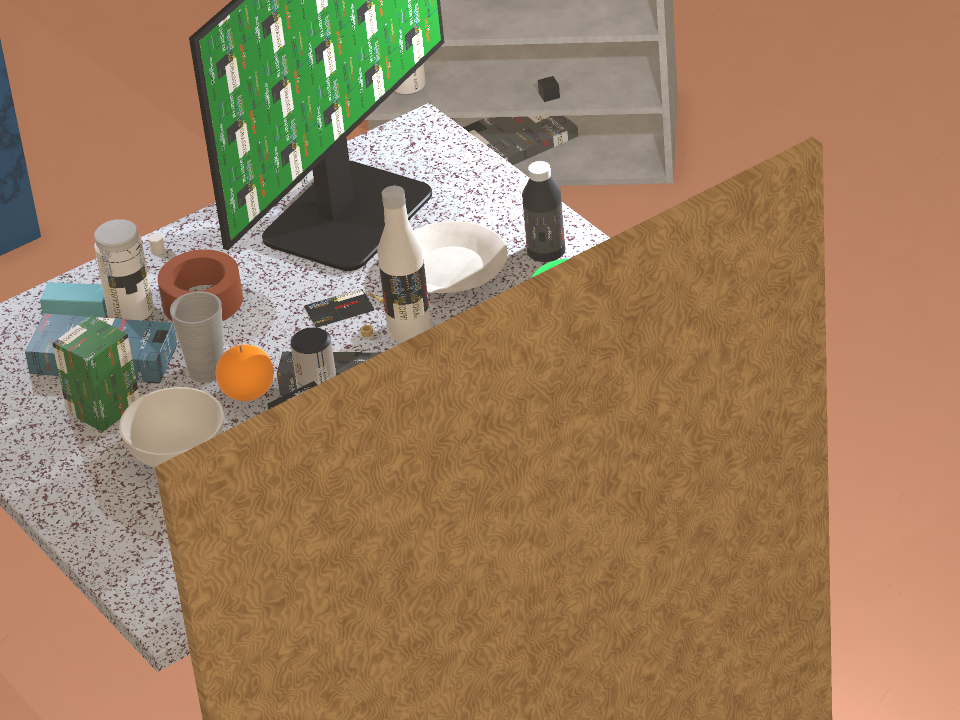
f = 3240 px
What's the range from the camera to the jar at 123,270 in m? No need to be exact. 4.4 m, roughly.
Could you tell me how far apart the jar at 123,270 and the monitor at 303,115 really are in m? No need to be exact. 0.3 m or so.
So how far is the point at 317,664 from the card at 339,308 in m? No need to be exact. That's roughly 0.7 m.
